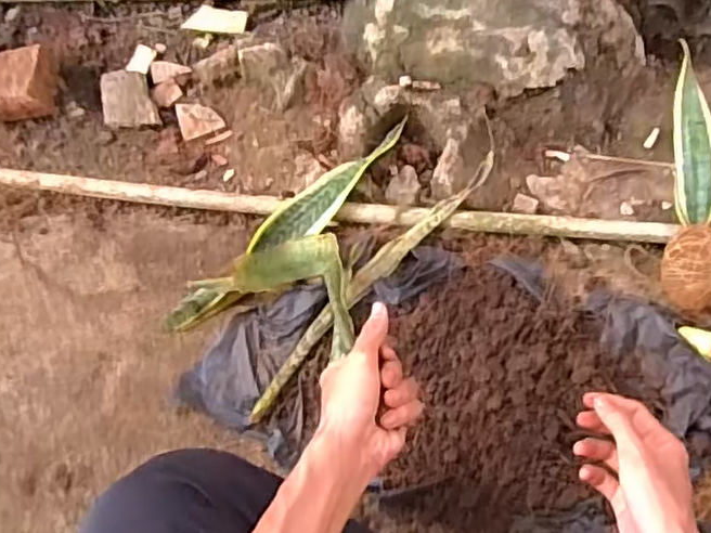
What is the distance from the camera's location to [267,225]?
2.481 ft

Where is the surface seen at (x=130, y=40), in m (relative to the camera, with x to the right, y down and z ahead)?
(-0.291, -0.293, 0.903)

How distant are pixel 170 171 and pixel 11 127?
0.740ft

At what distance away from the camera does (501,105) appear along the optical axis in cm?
78.4

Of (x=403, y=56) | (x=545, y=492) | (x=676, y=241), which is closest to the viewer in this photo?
(x=545, y=492)

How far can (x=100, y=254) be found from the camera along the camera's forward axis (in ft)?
2.628

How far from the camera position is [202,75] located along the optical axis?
86.1cm

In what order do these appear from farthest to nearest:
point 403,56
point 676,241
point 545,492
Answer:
point 403,56 > point 676,241 > point 545,492

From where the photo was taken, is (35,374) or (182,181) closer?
(35,374)

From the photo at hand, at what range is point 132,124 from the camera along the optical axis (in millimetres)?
852

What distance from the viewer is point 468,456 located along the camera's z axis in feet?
2.131

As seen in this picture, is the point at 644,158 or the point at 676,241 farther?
the point at 644,158

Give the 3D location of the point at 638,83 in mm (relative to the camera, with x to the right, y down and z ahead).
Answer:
(360, -232, 858)

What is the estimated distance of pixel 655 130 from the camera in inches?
32.54

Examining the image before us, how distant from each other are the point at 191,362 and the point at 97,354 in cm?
10.4

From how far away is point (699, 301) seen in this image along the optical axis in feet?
2.238

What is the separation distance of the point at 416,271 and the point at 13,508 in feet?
1.511

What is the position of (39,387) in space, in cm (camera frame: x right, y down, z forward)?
(-33.1, 12.7, 73.4)

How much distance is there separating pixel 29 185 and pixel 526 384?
61.2 centimetres

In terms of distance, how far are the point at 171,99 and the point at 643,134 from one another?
581mm

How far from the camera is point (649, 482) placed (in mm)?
473

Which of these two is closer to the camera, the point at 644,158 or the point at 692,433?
the point at 692,433

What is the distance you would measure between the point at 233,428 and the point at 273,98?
39.2cm
